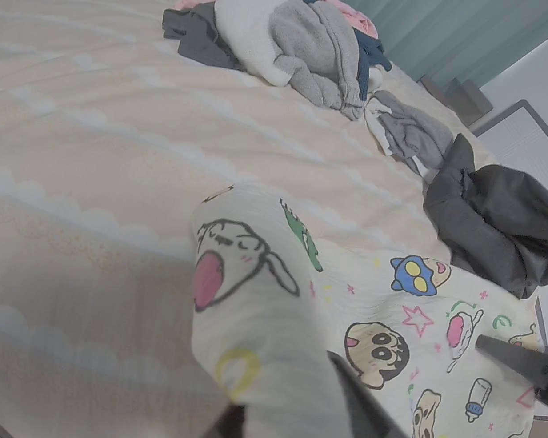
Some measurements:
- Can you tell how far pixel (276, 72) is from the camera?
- 10.4 in
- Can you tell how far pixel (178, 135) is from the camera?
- 7.2 in
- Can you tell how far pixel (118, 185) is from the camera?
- 5.7 in
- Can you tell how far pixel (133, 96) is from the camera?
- 7.1 in
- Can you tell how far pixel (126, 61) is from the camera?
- 7.7 in
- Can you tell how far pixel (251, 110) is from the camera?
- 9.4 in
